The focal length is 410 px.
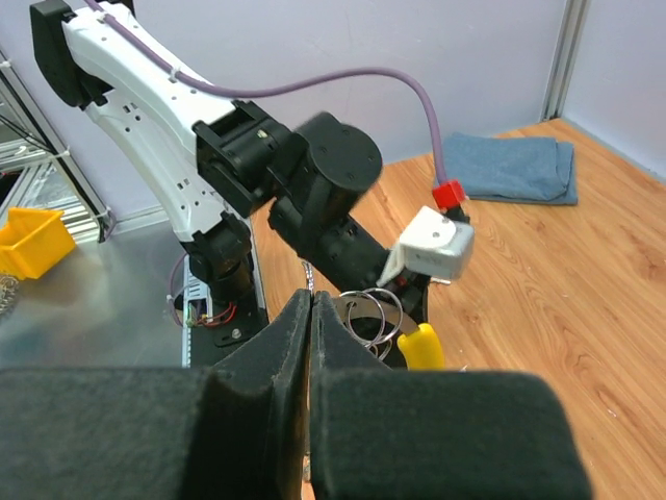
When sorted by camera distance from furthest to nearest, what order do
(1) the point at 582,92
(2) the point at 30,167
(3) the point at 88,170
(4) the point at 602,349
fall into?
(2) the point at 30,167 > (1) the point at 582,92 > (3) the point at 88,170 > (4) the point at 602,349

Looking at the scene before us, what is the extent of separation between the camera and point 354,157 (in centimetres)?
29.3

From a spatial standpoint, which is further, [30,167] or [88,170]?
[30,167]

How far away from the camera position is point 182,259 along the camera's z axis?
0.732m

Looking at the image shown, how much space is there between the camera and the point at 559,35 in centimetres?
82.6

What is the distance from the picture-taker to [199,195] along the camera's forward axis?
1.706 ft

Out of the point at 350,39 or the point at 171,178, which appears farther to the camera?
the point at 350,39

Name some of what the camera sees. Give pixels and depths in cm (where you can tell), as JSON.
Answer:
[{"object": "keyring", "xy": [370, 309]}, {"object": "yellow tag", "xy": [419, 347], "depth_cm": 33.3}]

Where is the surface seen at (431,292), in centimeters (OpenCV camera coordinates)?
(15.0, 6.6, 60.1)

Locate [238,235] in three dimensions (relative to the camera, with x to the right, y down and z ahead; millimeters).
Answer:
(-124, -16, 554)

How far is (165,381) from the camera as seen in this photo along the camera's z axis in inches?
1.30

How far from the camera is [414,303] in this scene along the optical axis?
0.318 meters

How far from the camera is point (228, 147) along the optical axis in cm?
33.2

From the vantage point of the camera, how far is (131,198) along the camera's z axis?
0.831 m

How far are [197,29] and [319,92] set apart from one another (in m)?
0.242

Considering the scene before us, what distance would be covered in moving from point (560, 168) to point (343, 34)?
460 millimetres

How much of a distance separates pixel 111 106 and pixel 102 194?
418 mm

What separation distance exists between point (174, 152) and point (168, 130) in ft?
0.412
